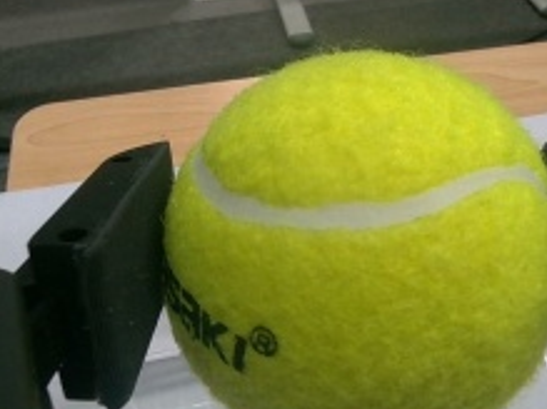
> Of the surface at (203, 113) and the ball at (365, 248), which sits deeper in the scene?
the surface at (203, 113)
